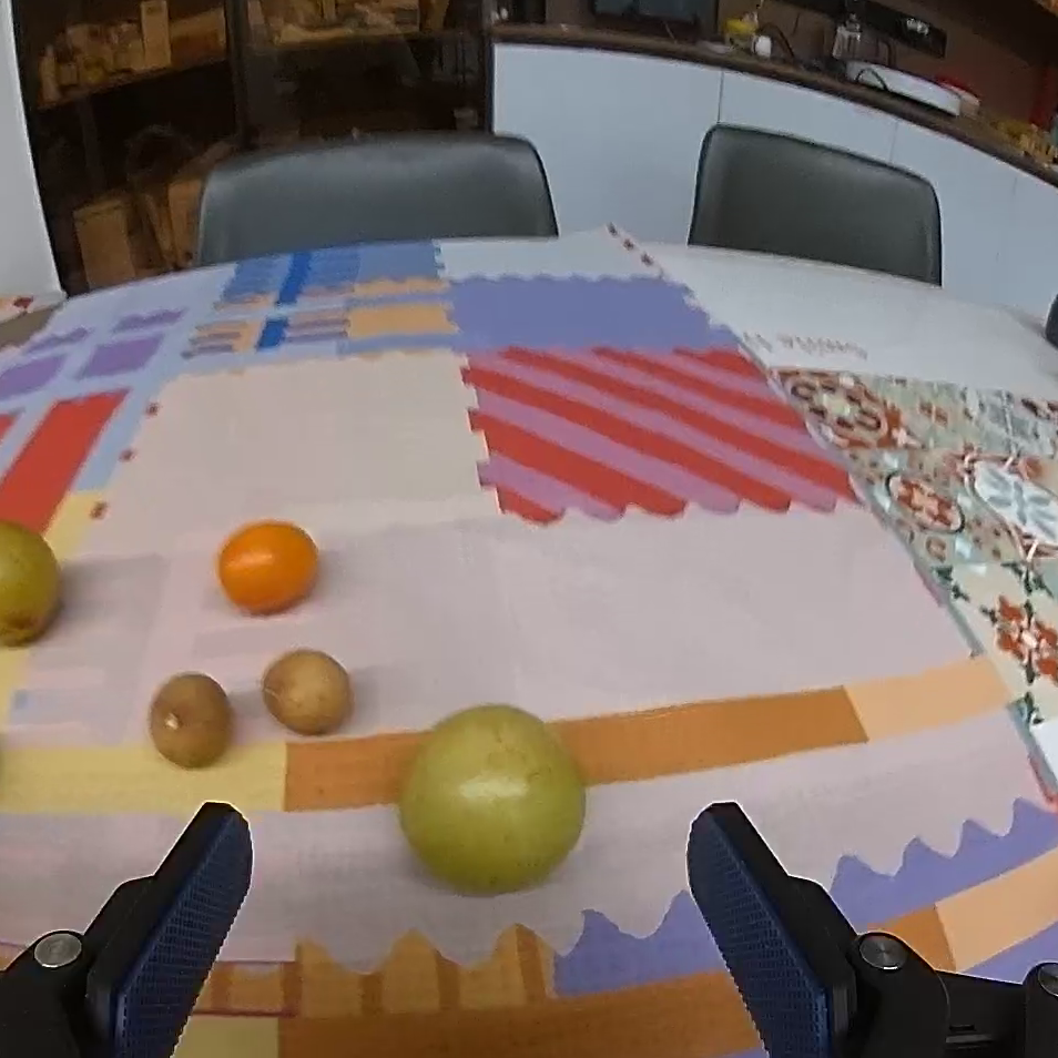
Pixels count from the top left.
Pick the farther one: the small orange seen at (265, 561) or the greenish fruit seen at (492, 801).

The small orange

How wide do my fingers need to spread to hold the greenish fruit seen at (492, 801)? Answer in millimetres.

Approx. 45 millimetres

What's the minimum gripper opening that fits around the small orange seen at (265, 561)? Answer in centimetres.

Approx. 4 centimetres

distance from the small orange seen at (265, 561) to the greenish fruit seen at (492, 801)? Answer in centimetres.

Approx. 12 centimetres

